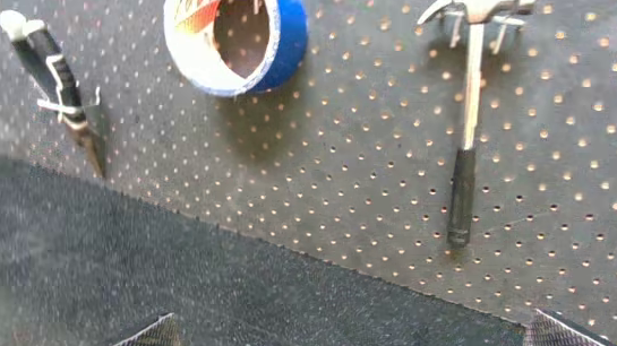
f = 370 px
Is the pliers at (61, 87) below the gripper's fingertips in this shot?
No.
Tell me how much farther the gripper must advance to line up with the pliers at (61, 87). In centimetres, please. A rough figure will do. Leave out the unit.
27
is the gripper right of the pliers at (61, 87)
Yes.
